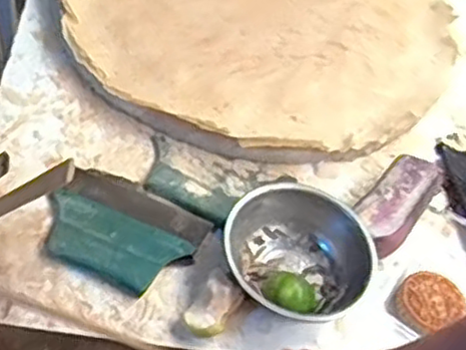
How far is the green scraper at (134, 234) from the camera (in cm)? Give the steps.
Edge pixels: (50, 197), (189, 259)
Actual size ~ 17.9 cm
Size in pixels = sqrt((189 - 50)**2 + (259 - 197)**2) = 152 px
Focal length ~ 690 px
Distance = focal length * actual size / size in pixels = 690 * 17.9 / 152 = 81.3 cm
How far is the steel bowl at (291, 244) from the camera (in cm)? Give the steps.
Edge pixels: (224, 252), (376, 252)
Actual size ~ 17.4 cm
Size in pixels = 376 - 224 = 152 px
Distance = focal length * actual size / size in pixels = 690 * 17.4 / 152 = 79.0 cm
